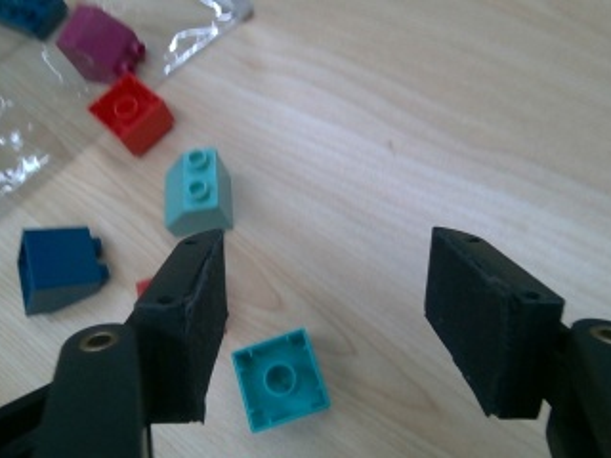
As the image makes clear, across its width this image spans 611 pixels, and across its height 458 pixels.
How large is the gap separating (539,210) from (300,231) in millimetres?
115

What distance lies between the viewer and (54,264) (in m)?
0.186

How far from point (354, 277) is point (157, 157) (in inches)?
5.08

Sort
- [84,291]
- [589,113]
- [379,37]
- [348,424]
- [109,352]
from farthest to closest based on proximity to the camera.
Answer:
[379,37] → [589,113] → [84,291] → [348,424] → [109,352]

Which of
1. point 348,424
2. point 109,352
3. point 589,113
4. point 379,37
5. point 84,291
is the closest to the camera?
point 109,352

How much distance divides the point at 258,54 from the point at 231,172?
82 mm

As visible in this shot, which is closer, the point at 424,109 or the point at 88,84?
the point at 424,109

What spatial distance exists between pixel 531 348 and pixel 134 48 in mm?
261

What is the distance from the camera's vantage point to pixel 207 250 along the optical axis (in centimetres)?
8.9

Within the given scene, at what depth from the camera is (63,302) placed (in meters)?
0.198

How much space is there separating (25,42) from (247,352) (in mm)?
266

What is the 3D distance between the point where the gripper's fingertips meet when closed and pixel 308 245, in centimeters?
9.3

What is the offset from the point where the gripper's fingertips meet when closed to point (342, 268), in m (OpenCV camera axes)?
(0.013, 0.012, 0.088)

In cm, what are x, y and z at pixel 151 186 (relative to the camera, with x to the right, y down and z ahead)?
(-8.5, -2.4, 22.6)

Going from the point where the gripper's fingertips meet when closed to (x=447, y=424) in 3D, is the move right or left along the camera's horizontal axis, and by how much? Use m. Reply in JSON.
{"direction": "right", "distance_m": 0.054}

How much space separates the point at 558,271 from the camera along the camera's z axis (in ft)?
0.626

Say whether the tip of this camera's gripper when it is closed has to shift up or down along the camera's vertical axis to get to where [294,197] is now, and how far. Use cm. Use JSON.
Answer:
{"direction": "up", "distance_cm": 2.3}

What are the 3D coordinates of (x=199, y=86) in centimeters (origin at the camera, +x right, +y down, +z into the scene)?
(-6.4, -8.6, 24.8)

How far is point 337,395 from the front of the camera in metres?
0.180

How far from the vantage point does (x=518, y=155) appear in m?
0.213

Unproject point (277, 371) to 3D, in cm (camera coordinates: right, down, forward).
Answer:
(-1.1, 5.8, 17.0)

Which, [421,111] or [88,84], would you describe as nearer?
[421,111]

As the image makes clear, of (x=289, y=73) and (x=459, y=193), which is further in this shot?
(x=289, y=73)

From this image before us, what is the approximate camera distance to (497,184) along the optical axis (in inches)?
8.22

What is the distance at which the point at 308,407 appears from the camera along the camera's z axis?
0.539 ft

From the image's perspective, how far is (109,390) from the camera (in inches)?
2.20

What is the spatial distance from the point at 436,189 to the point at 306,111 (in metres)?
0.083
